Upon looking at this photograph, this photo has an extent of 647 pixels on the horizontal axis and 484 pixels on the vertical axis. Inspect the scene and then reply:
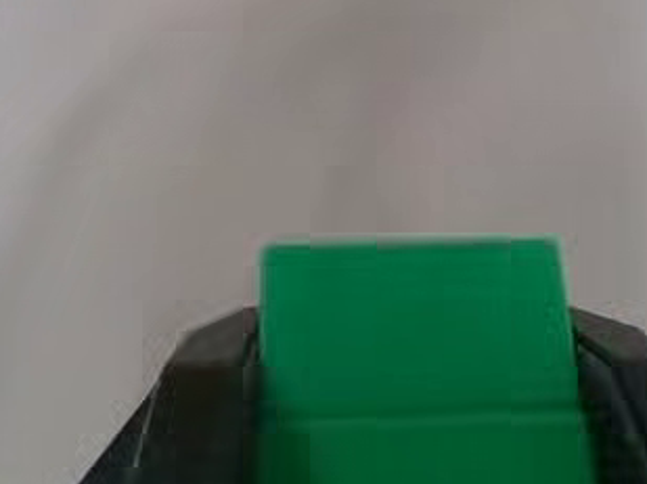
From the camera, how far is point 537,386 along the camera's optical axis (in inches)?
2.97

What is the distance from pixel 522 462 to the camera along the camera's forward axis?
0.071 meters

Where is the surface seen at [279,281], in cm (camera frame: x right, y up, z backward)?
(-0.4, -0.4, -8.3)

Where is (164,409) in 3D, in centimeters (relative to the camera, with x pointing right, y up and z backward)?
(-1.3, -1.4, -7.0)

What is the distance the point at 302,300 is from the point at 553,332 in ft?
0.080

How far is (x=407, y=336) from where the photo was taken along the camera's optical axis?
0.079 meters

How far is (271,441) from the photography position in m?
0.074

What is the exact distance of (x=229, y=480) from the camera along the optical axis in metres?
0.062

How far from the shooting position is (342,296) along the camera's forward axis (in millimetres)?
82

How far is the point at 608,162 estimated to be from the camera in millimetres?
139

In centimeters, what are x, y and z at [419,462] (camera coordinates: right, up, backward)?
(0.9, -1.9, -7.2)

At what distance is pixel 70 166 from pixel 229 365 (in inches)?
3.10

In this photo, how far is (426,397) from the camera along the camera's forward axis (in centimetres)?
7.6

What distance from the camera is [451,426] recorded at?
74 mm

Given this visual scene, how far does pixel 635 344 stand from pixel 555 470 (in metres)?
0.015

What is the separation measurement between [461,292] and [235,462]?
29 mm

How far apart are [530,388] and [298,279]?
0.025 meters
